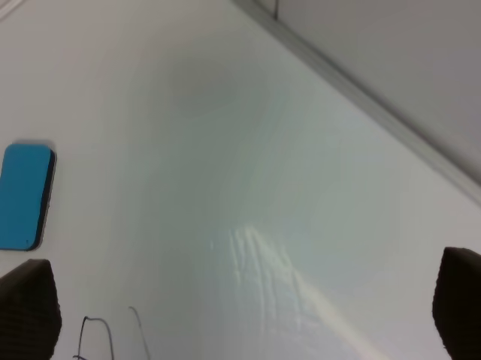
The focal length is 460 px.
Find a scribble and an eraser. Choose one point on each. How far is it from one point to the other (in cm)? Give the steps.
Scribble: at (110, 333), depth ≈ 43.3 cm
Eraser: at (26, 197), depth ≈ 47.5 cm
Gap across the image ≈ 16.0 cm
Depth gap = 47.5 - 43.3 = 4.2 cm
Distance = √(gap across the image² + depth gap²) = √(16.0² + 4.2²) = 16.5 cm
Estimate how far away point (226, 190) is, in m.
0.481
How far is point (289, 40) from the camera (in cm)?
54.9
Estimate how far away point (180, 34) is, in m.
0.554
